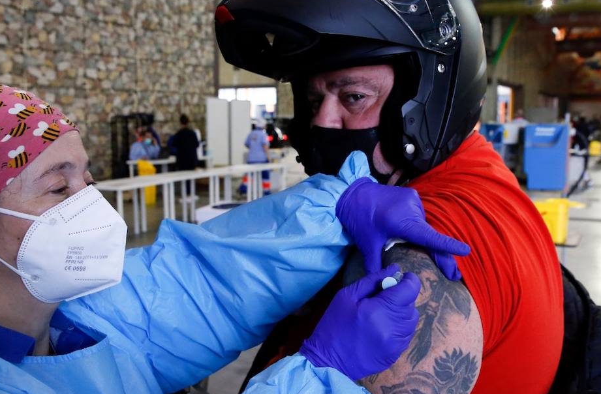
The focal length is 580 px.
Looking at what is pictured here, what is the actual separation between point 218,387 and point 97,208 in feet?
7.52

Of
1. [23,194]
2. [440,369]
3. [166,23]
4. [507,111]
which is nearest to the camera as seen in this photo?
[440,369]

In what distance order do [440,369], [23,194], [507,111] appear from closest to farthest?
[440,369] < [23,194] < [507,111]

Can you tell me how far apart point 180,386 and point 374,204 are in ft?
1.98

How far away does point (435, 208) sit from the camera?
1.00 meters

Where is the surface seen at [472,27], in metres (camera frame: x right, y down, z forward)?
(0.41, -0.40, 1.38)

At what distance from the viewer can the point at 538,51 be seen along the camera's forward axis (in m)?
28.2

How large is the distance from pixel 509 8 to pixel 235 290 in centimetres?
1934

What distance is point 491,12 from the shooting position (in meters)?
18.7

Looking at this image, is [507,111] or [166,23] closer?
[166,23]

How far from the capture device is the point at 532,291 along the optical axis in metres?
0.98

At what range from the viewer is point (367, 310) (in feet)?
2.60

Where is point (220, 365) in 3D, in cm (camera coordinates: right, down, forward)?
(-17, 36, 123)

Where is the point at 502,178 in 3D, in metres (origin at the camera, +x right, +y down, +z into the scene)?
(0.40, -0.04, 1.14)

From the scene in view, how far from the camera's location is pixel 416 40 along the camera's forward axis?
1.18m

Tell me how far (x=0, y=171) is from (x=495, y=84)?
71.3 ft

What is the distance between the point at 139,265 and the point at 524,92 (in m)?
27.5

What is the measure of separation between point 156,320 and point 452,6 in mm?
920

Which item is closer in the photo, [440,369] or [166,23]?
[440,369]

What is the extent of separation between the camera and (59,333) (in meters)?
1.21

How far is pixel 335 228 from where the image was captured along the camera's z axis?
1030 mm

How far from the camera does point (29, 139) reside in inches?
41.2

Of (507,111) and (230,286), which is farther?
(507,111)
